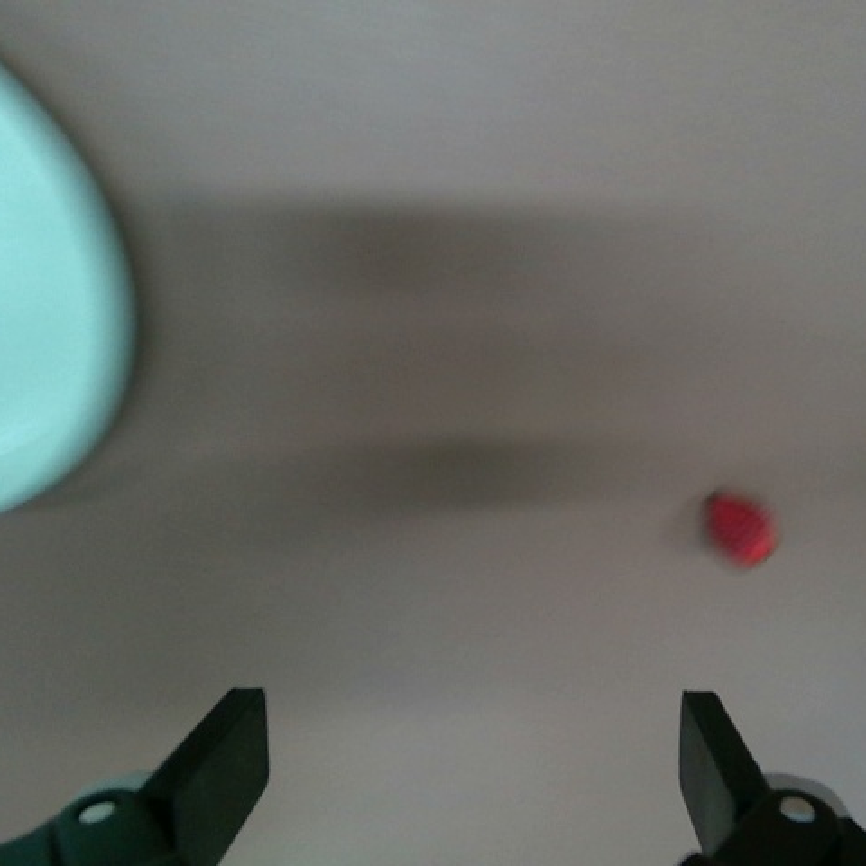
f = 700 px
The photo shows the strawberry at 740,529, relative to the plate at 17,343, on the right.
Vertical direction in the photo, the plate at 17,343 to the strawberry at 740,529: down.
